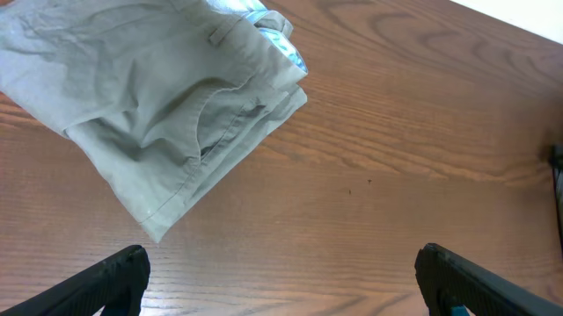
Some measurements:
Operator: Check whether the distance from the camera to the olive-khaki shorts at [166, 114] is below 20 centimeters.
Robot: no
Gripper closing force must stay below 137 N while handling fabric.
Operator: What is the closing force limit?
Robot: 137 N
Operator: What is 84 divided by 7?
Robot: 84 divided by 7 is 12.
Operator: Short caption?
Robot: Crumpled clothing on a tabletop
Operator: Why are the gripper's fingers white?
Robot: The gripper's fingers are black, not white.
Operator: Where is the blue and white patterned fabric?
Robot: It is partly tucked under the grey-green garment.
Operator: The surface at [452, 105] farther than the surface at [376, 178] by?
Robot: 7.8 centimeters
